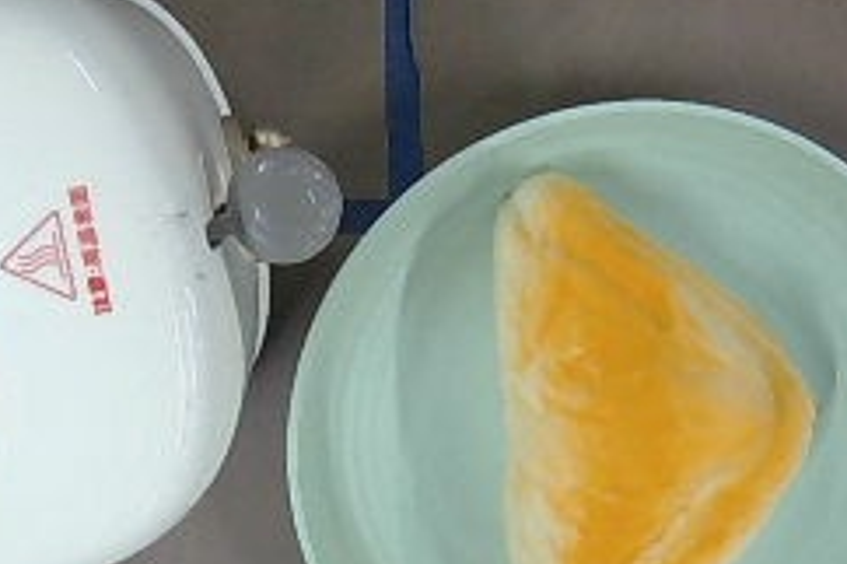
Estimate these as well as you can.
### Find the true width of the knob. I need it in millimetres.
Roughly 24 millimetres.

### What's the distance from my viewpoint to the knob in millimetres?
Roughly 335 millimetres.

